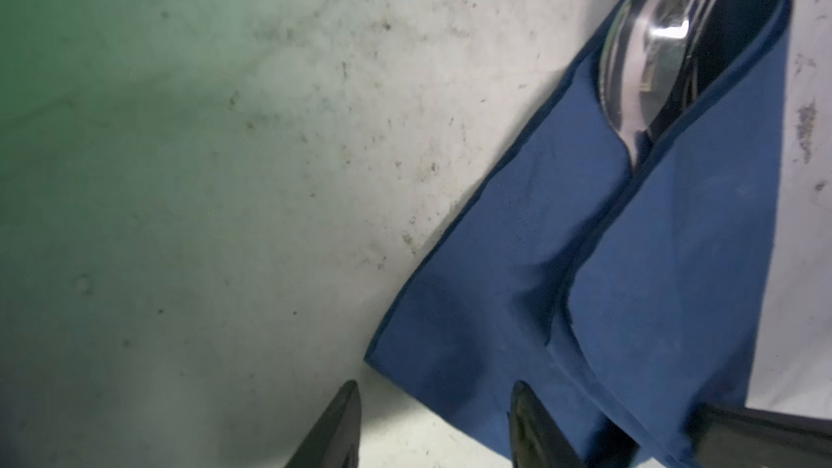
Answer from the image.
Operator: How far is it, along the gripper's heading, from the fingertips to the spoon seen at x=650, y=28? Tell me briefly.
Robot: Looks like 6.0 cm.
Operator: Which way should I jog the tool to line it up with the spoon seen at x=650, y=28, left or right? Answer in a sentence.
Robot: I'd say right.
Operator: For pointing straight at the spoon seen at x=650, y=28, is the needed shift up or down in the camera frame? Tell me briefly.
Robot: Up, in the image.
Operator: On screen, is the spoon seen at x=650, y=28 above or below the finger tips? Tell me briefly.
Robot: The spoon seen at x=650, y=28 appears above the finger tips in the photo.
